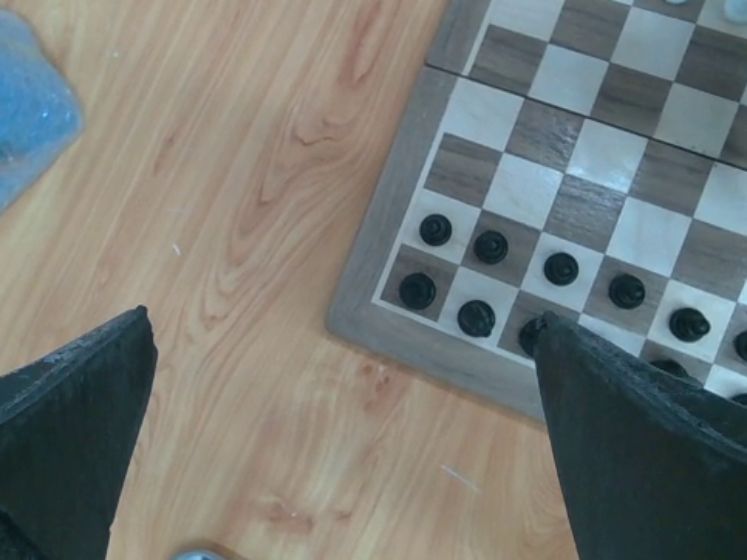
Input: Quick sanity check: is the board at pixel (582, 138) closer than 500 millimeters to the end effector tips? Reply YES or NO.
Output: YES
